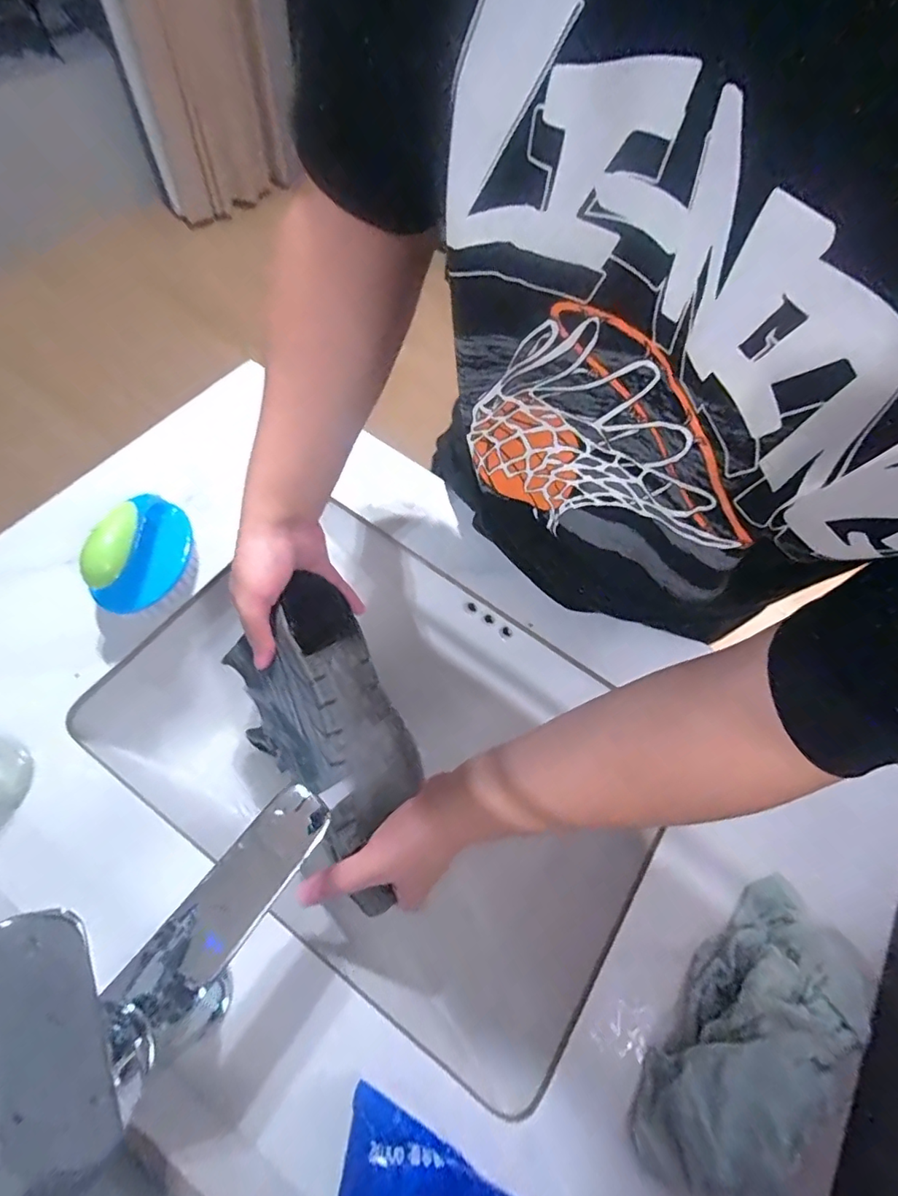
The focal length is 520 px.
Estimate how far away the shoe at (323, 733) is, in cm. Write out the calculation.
Opposite edges: (274, 605), (378, 828)
True size across the line of sight ≈ 19.9 cm
Apparent size = √((378 - 274)² + (828 - 605)²) = 246 px
Depth = focal length · true size / apparent size = 520 · 19.9 / 246 = 42.1 cm
